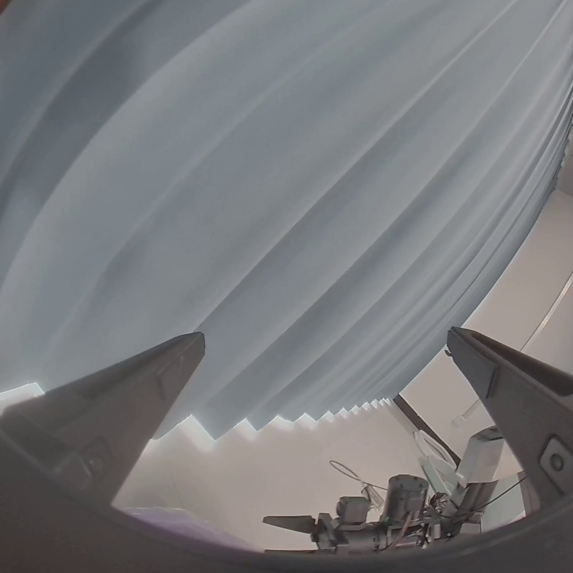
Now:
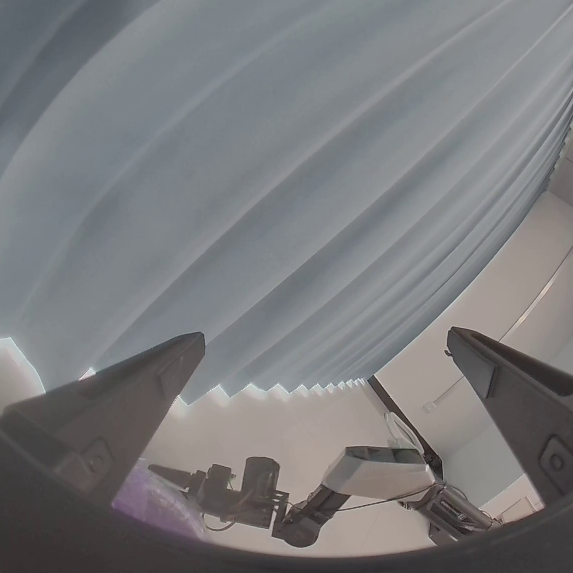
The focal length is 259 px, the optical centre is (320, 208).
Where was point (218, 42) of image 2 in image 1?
[227, 92]
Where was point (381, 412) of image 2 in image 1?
[409, 431]
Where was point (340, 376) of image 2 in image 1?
[365, 397]
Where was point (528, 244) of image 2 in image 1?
[542, 246]
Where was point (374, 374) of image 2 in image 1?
[399, 393]
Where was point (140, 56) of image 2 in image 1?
[152, 114]
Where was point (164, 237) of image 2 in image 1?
[188, 285]
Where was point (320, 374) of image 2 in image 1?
[346, 399]
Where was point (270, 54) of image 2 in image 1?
[277, 97]
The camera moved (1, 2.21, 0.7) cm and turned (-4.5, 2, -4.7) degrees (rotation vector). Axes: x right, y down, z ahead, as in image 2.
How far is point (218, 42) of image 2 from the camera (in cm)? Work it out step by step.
Same point in image 1: (227, 92)
Lens distortion: too large to triangulate
Estimated depth ≈ 23.5 cm
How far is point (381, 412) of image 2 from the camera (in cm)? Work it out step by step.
Same point in image 1: (409, 431)
Lens distortion: too large to triangulate
Estimated depth ≈ 176.4 cm
